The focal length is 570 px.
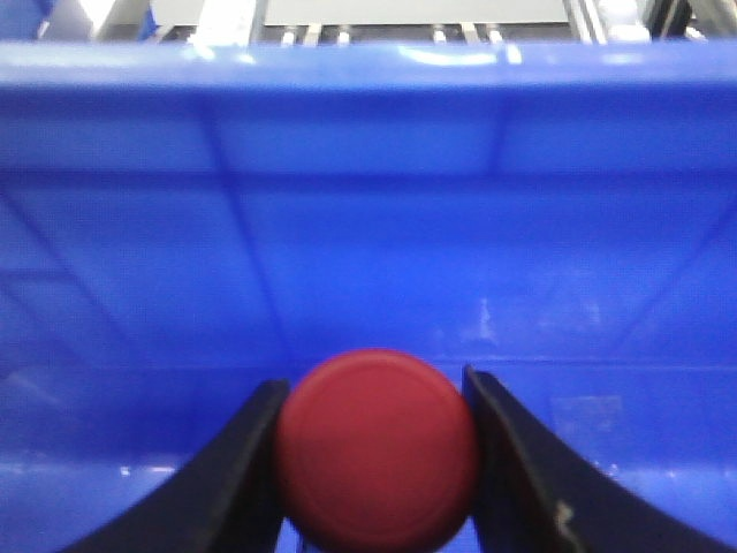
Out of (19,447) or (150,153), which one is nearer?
(150,153)

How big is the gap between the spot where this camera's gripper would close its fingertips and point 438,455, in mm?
21

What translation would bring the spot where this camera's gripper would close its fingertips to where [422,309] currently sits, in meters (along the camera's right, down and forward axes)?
(0.019, -0.014, 0.098)

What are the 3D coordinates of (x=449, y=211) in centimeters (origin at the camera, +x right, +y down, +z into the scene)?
(2.5, -1.5, 16.6)

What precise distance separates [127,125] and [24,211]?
0.053m

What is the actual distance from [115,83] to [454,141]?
8.2 cm

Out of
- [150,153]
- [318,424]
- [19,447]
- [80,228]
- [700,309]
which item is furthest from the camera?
[19,447]

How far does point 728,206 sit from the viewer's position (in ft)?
0.540

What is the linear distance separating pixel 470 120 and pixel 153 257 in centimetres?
11.1

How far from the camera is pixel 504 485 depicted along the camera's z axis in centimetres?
8.5

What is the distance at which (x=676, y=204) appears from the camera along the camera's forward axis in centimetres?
16.3

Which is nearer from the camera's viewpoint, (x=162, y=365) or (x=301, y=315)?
(x=301, y=315)

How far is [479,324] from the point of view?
0.733ft

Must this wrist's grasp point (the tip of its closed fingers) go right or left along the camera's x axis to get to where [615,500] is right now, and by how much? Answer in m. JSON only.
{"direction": "right", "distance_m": 0.028}

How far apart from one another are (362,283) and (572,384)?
116 millimetres

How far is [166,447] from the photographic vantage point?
24.0cm

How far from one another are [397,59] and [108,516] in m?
0.205

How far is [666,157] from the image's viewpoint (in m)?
0.148

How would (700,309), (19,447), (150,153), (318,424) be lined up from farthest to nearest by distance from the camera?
1. (19,447)
2. (700,309)
3. (150,153)
4. (318,424)

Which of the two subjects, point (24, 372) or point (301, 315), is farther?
point (24, 372)

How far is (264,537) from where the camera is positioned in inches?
3.53

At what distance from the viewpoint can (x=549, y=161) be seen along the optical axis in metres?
0.150

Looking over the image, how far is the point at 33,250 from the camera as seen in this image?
0.605 feet

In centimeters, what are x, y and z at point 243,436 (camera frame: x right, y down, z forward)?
(-1.9, 2.7, 8.9)

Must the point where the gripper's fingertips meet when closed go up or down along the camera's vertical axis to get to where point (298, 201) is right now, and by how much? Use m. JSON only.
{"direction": "up", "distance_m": 0.050}

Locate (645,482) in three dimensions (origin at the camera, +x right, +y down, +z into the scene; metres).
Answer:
(0.113, 0.088, 0.231)

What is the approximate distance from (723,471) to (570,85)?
189 mm
